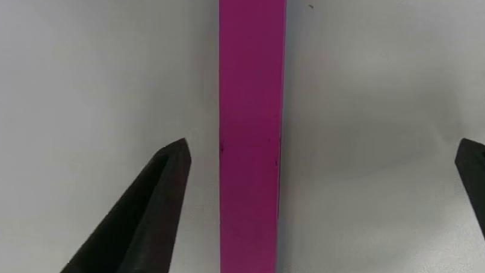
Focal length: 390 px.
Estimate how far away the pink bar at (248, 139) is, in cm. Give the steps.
Real span ~ 2.0 cm
Edge pixels: (219, 139), (281, 139)
Span in pixels = 281 - 219 = 62 px
Distance = focal length * real span / span in pixels = 390 * 2.0 / 62 = 12.6 cm
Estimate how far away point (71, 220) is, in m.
0.157
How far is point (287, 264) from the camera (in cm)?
15.2
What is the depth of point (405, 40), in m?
0.126
